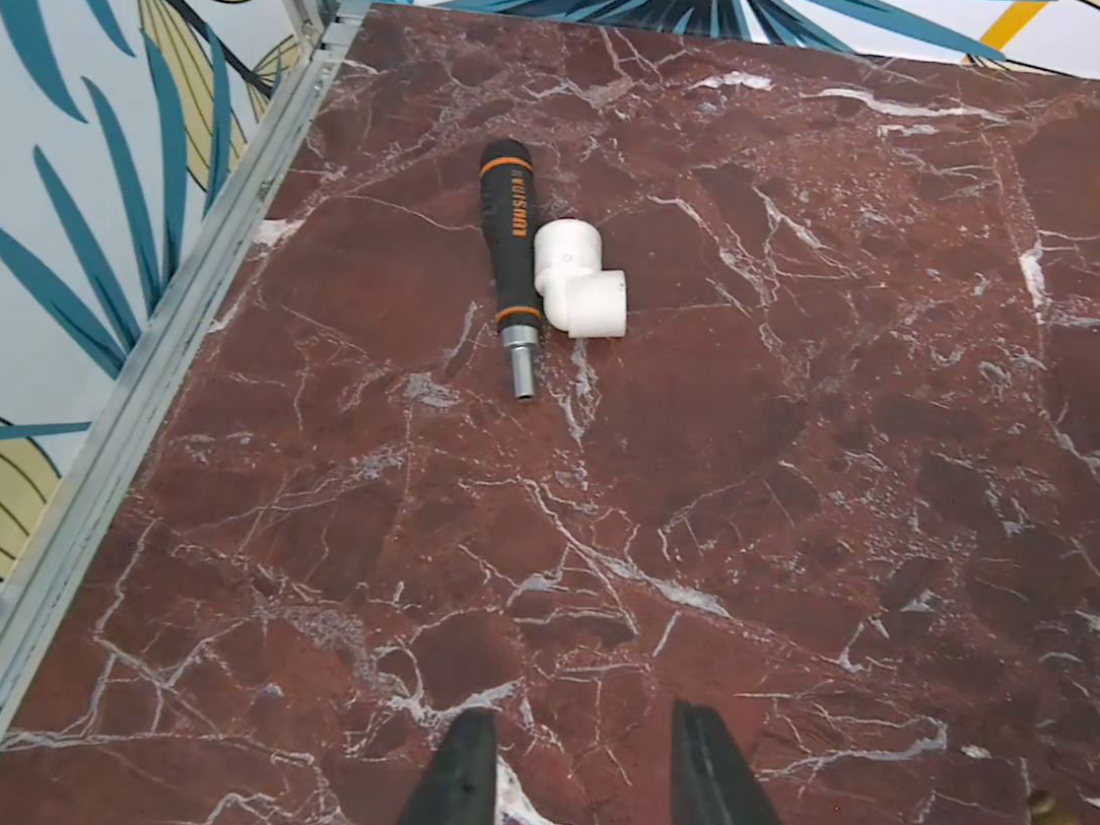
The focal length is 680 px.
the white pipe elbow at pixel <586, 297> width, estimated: 49 mm
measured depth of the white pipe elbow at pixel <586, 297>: 361 mm
